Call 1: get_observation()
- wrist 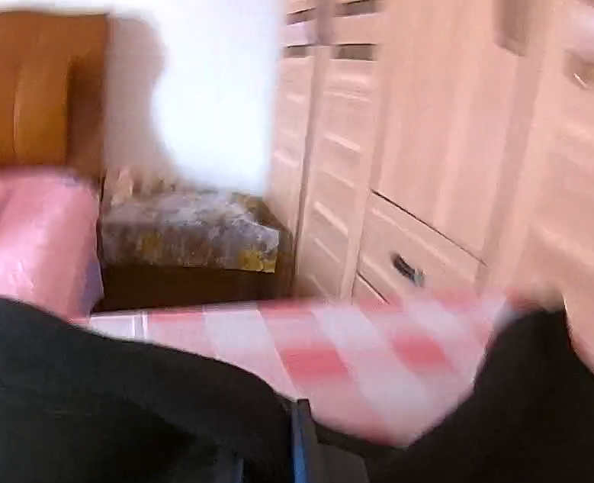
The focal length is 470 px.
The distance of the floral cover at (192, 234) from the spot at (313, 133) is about 0.45 metres.
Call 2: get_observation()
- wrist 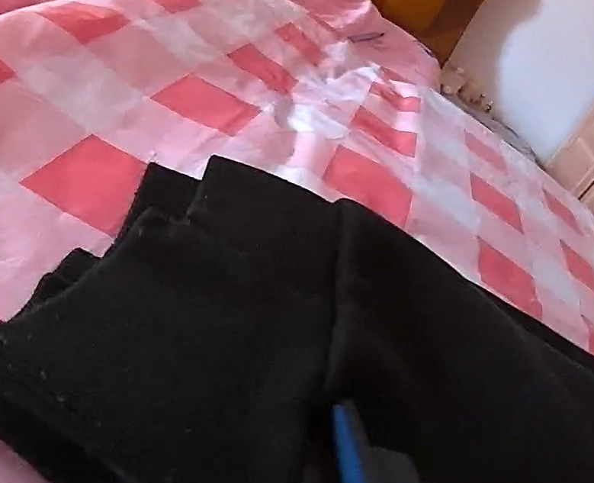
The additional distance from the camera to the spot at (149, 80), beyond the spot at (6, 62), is 0.06 metres.
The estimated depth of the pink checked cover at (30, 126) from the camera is 0.19 metres.
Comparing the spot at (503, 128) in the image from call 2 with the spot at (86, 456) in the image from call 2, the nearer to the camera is the spot at (86, 456) in the image from call 2.
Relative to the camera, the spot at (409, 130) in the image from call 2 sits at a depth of 0.40 metres.
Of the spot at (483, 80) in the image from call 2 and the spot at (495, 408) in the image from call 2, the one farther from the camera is the spot at (483, 80) in the image from call 2.
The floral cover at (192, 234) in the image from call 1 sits 1.32 metres from the camera.
